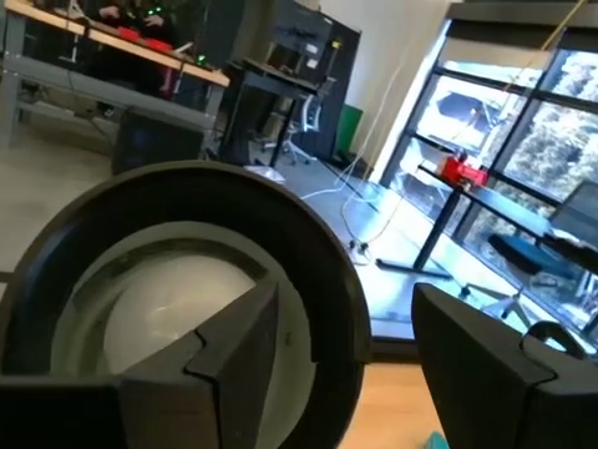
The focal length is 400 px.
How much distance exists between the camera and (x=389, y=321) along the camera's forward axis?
7.699 ft

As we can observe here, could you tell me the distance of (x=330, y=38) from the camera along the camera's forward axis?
3070 mm

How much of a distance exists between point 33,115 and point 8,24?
96.8 cm

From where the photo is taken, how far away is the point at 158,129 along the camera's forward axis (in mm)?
2521

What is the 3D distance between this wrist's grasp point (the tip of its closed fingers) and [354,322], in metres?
0.033

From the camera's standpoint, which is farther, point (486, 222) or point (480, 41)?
point (480, 41)

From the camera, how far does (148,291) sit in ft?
0.443

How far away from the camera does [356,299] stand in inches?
5.55

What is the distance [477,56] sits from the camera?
4580mm

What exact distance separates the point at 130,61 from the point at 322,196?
6.838 ft

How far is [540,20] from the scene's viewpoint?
3809 millimetres

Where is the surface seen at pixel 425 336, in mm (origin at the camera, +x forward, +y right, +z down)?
(93, 30, 26)

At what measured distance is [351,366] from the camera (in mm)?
135

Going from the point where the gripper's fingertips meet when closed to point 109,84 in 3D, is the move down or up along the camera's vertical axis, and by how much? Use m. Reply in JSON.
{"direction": "up", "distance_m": 0.874}

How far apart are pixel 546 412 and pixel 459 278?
3.607 m

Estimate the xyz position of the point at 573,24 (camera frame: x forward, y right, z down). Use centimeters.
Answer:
(355.5, 246.9, -179.7)

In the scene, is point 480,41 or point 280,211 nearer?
point 280,211

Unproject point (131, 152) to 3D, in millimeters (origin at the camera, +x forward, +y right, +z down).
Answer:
(2539, -1047, -448)

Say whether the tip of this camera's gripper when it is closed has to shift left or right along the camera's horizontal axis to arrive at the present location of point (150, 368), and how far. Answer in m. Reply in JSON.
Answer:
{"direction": "left", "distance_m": 0.035}

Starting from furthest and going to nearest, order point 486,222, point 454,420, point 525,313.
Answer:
point 486,222, point 525,313, point 454,420

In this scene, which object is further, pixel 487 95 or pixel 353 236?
pixel 487 95

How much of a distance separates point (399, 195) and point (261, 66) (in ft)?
8.979

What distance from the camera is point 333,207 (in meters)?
3.843

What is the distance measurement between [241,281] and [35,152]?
3.010 m

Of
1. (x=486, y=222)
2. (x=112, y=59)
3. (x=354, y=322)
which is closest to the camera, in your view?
(x=354, y=322)

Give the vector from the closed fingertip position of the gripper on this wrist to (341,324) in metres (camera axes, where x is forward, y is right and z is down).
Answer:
(0.031, 0.003, 0.015)

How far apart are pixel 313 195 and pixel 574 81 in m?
2.620
